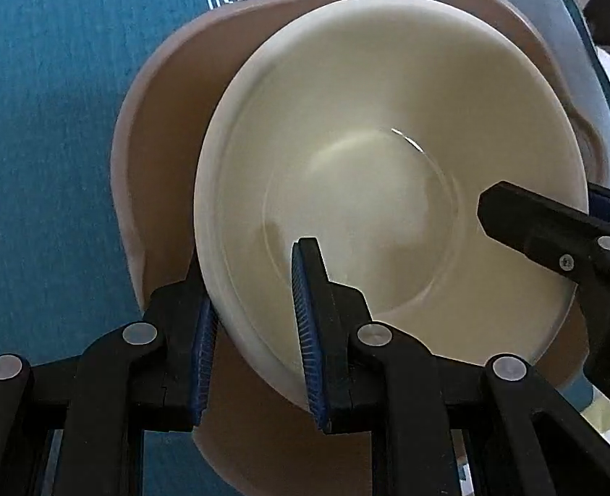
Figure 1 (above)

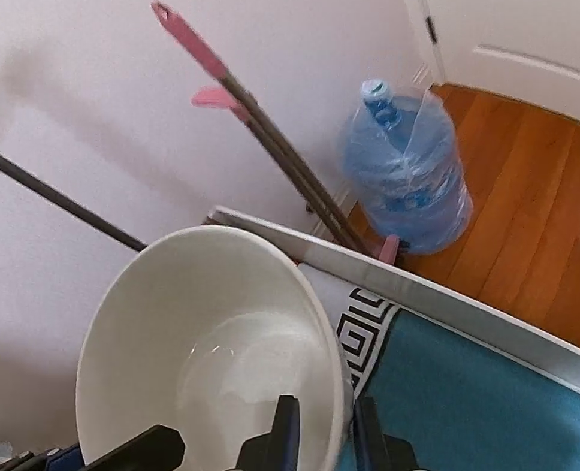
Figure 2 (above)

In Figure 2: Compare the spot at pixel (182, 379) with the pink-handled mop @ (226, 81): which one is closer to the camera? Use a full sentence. Comparing how far the spot at pixel (182, 379) and the pink-handled mop @ (226, 81) are from the camera, the nearer is the spot at pixel (182, 379).
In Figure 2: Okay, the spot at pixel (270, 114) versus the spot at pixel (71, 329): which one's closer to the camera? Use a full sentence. When the spot at pixel (270, 114) and the spot at pixel (71, 329) are compared by distance to the camera, the closer is the spot at pixel (71, 329).
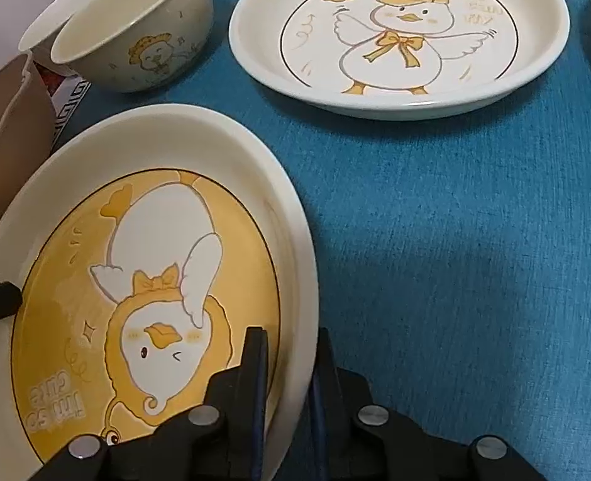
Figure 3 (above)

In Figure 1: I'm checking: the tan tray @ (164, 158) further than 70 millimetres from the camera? yes
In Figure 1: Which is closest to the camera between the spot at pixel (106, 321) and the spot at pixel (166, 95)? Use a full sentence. For the spot at pixel (106, 321) versus the spot at pixel (166, 95), closer to the camera is the spot at pixel (166, 95).
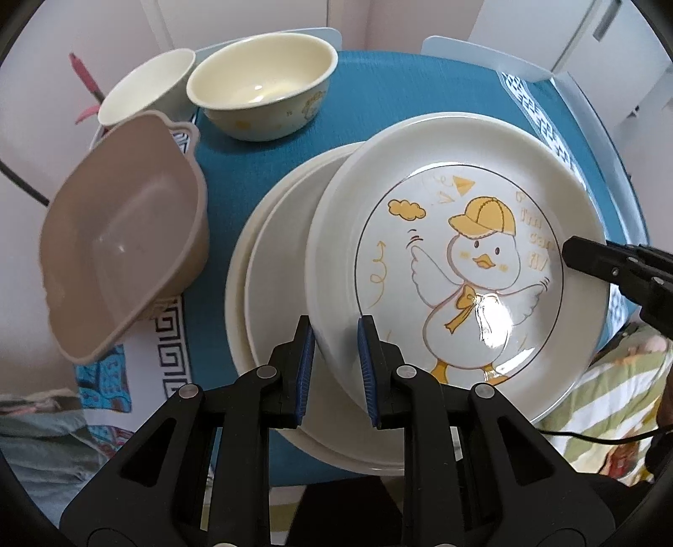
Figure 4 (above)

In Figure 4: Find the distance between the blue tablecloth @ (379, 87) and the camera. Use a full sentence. Seen from the camera, the blue tablecloth @ (379, 87) lies at a depth of 247 millimetres.
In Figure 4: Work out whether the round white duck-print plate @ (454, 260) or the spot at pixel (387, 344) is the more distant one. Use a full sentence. Ranking the round white duck-print plate @ (454, 260) and the spot at pixel (387, 344) by depth, the farther comes out as the round white duck-print plate @ (454, 260).
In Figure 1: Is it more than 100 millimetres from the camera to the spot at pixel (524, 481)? no
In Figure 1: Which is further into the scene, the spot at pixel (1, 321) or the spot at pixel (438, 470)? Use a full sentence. Between the spot at pixel (1, 321) and the spot at pixel (438, 470), the one lying at greater depth is the spot at pixel (1, 321).
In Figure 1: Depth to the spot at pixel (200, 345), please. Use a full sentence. From where the picture was taken, the spot at pixel (200, 345) is about 84 millimetres away.
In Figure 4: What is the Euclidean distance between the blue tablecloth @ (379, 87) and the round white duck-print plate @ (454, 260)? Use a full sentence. A straight line from the blue tablecloth @ (379, 87) to the round white duck-print plate @ (454, 260) would be 227 millimetres long.
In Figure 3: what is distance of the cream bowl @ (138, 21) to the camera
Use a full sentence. Along the camera's viewing axis, the cream bowl @ (138, 21) is 171 millimetres out.
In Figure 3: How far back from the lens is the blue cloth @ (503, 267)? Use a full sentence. The z-distance from the camera to the blue cloth @ (503, 267) is 125 millimetres.
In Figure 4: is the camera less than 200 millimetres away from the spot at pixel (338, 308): yes
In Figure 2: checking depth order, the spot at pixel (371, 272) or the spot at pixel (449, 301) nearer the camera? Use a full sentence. From the camera's viewpoint, the closer of the spot at pixel (371, 272) and the spot at pixel (449, 301) is the spot at pixel (449, 301).
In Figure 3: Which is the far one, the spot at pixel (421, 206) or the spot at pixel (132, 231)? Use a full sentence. Of the pair the spot at pixel (421, 206) and the spot at pixel (132, 231), the one farther out is the spot at pixel (132, 231).
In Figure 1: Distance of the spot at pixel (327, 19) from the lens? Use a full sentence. The image puts the spot at pixel (327, 19) at a depth of 102 millimetres.
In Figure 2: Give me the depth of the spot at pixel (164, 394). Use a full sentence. Looking through the camera, the spot at pixel (164, 394) is about 126 millimetres away.
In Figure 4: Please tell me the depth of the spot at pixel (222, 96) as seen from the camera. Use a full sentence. The camera sees the spot at pixel (222, 96) at a depth of 190 millimetres.
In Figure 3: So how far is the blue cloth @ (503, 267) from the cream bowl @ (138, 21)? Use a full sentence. The real-world distance between the blue cloth @ (503, 267) and the cream bowl @ (138, 21) is approximately 208 millimetres.
